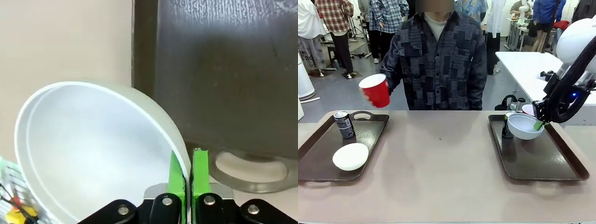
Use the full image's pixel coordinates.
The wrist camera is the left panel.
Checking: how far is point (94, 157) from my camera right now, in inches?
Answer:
6.9
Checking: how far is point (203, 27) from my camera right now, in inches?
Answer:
11.0
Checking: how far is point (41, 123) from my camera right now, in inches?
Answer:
6.4
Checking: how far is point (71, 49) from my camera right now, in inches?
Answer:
14.2
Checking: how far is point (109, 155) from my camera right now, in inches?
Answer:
6.8
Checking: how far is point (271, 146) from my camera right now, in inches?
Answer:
12.0
